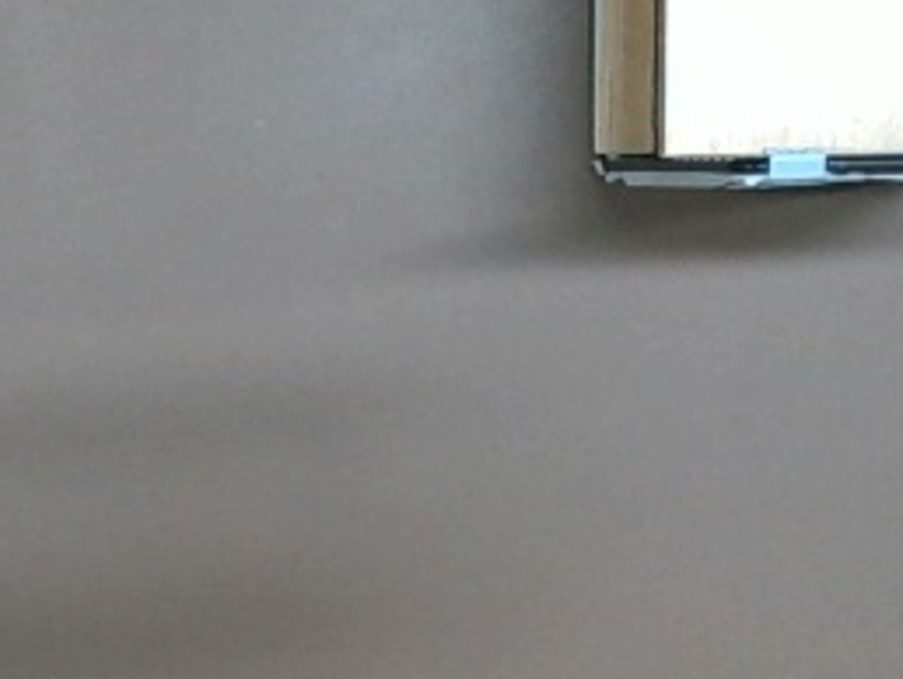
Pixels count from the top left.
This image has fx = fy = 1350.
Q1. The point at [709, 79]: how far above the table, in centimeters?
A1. Its height is 15.7 cm.

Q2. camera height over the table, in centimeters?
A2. The camera is at 61.8 cm.

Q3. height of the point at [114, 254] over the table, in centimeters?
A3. It's 0.0 cm up.

